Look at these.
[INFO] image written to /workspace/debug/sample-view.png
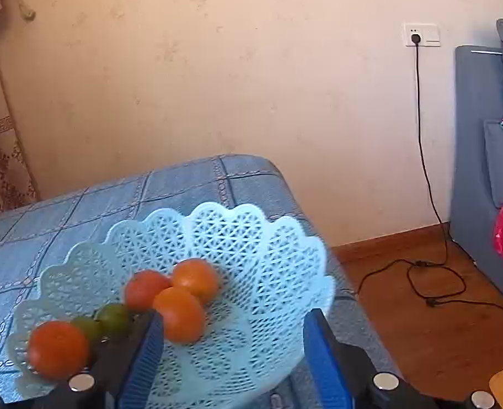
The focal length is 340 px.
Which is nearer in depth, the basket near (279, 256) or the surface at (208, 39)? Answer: basket near (279, 256)
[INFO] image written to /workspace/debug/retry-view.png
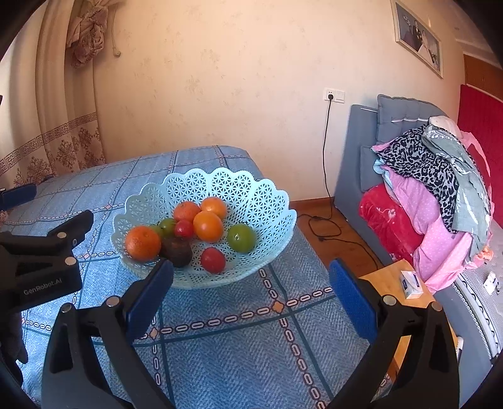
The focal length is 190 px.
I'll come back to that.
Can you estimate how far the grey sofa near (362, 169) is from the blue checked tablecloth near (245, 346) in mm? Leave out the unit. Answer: 1366
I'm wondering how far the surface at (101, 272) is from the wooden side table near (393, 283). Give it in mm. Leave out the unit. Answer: 938
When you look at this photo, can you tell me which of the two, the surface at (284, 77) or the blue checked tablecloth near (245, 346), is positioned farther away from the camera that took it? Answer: surface at (284, 77)
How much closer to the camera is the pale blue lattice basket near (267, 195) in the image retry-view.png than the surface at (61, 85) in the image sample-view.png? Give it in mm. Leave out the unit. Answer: 740
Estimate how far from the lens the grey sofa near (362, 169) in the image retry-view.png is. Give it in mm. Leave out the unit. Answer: 1179
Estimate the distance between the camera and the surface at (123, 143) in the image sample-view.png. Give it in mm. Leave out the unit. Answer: 1132
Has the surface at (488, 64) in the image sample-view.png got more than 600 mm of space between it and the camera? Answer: yes
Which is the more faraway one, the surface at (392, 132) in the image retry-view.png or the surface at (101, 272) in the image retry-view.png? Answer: surface at (392, 132) in the image retry-view.png
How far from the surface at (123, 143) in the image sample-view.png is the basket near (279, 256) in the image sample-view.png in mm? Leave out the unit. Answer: 1032
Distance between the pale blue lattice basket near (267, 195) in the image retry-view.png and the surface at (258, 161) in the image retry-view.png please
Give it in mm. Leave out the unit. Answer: 1045
